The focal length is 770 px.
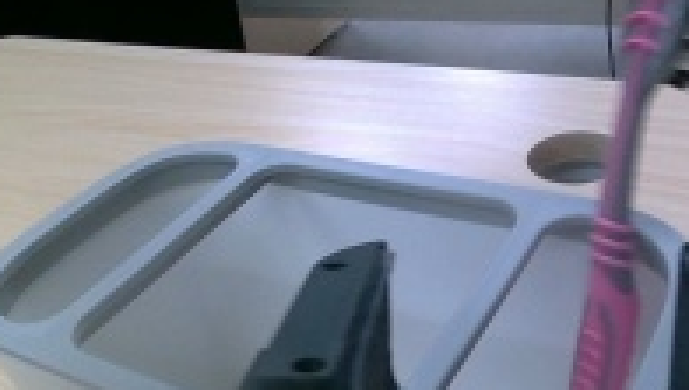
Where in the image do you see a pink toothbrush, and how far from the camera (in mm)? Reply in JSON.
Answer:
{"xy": [620, 240], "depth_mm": 140}

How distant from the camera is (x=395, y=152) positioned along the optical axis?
1.372 ft

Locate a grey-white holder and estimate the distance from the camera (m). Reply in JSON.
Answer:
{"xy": [254, 300], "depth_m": 0.229}

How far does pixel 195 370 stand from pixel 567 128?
0.842 feet

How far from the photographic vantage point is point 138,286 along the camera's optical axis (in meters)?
0.173

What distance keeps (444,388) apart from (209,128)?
0.386 metres

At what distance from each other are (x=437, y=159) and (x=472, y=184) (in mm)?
232

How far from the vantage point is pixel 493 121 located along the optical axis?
1.389 feet

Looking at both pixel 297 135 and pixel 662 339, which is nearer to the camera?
pixel 662 339

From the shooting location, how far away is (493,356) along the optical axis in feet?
0.597

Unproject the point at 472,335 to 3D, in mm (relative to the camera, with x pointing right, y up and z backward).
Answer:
(23, -25, -131)

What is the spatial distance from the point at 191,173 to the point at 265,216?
0.080ft

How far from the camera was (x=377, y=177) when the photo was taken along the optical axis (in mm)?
185

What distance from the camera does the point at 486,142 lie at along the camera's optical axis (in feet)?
1.333

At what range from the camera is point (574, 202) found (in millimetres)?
156

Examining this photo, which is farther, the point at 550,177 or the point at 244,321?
the point at 550,177

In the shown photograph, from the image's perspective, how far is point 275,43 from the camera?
2144 millimetres

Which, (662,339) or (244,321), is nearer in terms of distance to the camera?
(662,339)

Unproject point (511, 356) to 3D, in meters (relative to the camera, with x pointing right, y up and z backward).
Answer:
(0.041, -0.039, -0.180)
